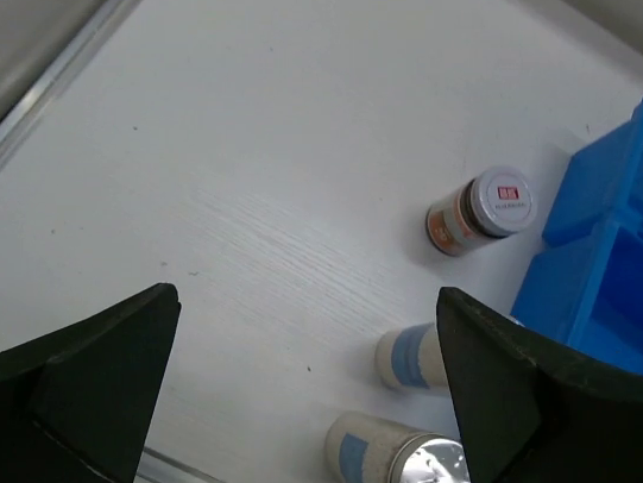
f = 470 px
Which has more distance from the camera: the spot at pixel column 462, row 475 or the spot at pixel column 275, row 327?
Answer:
the spot at pixel column 275, row 327
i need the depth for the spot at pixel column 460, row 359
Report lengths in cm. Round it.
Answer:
12 cm
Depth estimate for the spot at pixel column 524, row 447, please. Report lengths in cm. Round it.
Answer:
8 cm
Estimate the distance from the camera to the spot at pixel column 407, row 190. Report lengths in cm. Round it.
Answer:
48 cm
